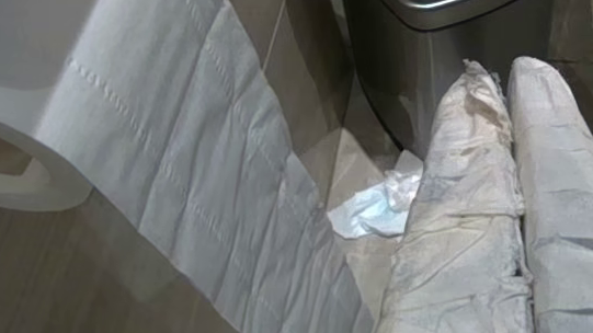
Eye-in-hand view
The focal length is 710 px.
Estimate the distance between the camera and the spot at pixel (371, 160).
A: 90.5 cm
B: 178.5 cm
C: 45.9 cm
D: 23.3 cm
A
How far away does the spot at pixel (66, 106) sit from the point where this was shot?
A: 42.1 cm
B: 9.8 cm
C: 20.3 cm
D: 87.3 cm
C
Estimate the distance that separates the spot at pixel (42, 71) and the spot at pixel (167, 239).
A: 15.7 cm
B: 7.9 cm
B
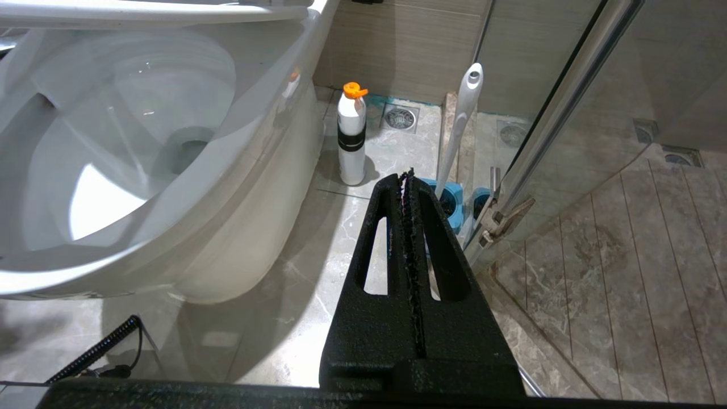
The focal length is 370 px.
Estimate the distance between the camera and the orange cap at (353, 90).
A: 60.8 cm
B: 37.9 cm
A
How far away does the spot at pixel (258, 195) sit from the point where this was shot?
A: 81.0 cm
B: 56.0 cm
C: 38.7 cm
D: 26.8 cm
B
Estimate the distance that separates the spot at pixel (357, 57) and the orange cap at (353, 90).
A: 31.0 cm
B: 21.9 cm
A
